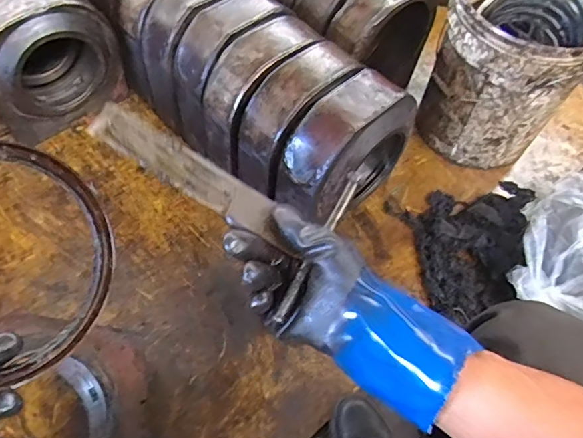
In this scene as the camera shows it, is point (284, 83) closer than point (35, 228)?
Yes

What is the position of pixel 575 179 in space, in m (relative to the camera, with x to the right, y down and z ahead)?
(0.520, -0.071, 0.899)

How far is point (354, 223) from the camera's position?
1.076 metres

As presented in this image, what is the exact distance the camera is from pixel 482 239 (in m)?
1.028

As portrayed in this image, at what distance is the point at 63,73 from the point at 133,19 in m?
0.261

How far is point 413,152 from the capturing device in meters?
1.182

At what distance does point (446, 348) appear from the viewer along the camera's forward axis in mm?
350

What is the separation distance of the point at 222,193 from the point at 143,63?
749mm

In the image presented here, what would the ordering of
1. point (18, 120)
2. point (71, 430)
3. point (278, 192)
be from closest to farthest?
point (71, 430), point (278, 192), point (18, 120)

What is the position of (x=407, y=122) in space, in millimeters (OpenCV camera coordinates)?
(215, -180, 905)

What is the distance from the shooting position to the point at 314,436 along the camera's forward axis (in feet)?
2.670

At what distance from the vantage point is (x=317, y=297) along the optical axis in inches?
14.96

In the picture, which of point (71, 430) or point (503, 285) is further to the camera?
point (503, 285)

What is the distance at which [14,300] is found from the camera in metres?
0.897

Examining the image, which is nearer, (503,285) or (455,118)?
(503,285)

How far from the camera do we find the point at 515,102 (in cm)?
97.3

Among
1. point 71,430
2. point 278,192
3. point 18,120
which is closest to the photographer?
point 71,430

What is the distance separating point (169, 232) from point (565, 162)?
3.189 feet

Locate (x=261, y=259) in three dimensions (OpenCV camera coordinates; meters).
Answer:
(-0.026, 0.034, 0.393)

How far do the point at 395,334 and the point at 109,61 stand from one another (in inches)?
38.62

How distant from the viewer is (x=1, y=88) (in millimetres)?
930

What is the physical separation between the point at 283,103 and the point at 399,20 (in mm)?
476

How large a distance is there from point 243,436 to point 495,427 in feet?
1.776
